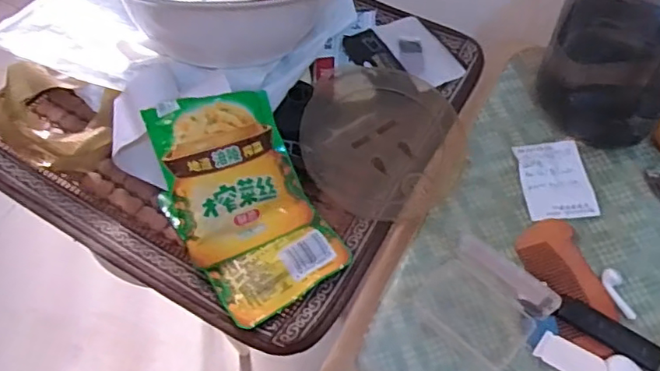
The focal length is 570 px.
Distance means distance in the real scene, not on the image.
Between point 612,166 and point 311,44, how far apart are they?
303 millimetres

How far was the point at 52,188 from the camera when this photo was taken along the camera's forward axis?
0.505m

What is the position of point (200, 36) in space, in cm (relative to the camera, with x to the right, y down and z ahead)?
(-11.4, -13.1, 50.5)

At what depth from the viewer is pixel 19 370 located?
3.150 feet

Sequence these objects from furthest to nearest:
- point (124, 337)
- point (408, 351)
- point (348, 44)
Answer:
point (124, 337) > point (348, 44) > point (408, 351)

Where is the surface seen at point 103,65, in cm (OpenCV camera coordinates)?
(-22.3, -11.7, 56.3)

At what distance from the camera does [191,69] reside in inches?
20.33

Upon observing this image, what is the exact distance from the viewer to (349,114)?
21.03 inches

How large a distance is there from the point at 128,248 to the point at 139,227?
0.076 ft

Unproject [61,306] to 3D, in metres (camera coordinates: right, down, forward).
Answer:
(-0.463, 0.209, 0.991)

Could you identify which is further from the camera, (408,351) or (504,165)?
(504,165)

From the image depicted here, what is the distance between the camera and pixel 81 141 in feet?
1.657

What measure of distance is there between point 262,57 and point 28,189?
0.239m

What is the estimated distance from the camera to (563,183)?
50.8 centimetres

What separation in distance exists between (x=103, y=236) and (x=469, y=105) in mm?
354

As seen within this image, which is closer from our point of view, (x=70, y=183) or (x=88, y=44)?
(x=70, y=183)

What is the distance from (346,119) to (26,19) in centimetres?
35.3

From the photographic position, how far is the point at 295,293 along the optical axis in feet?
1.468

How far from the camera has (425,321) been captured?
453mm

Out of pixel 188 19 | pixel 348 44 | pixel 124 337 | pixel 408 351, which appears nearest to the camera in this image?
pixel 408 351

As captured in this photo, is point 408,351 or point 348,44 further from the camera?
point 348,44

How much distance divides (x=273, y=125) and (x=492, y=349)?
255mm

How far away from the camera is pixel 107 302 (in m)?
0.972
